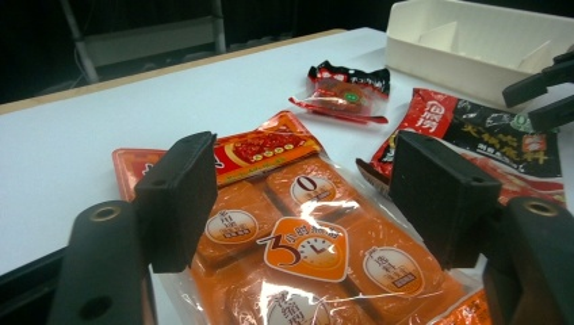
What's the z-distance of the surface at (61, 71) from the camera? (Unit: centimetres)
174.9cm

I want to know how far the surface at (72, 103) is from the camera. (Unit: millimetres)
360mm

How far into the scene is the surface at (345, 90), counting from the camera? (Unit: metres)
0.368m

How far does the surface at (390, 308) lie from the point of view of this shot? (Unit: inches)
6.2in

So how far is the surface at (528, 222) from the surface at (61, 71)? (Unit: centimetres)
226.6cm

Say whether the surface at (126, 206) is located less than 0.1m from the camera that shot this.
yep

